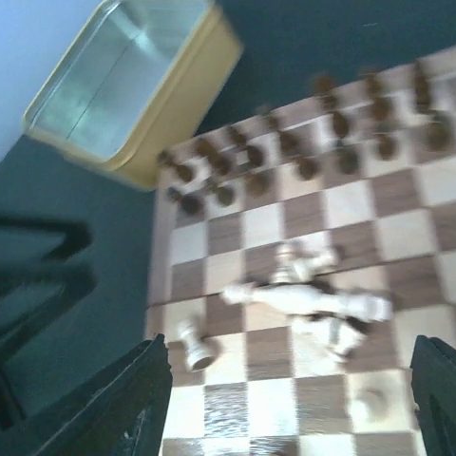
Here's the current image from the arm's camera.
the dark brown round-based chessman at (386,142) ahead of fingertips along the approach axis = 0.158m
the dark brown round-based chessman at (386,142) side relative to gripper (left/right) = right
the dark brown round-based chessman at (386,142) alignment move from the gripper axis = 0.059m right and 0.020m up
